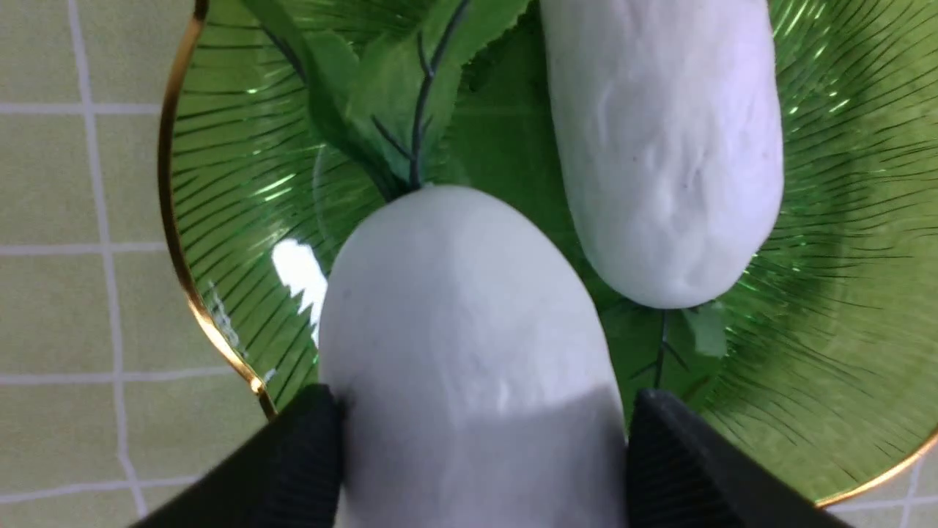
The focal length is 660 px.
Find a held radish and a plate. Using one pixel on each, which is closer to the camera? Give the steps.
Held radish: pixel (469, 331), depth ~ 10.1 cm
Plate: pixel (843, 292), depth ~ 23.1 cm
Depths: 10.1 < 23.1
Closer to the camera: held radish
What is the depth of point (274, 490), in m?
0.083
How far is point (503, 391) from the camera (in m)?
0.099
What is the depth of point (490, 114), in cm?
20.3
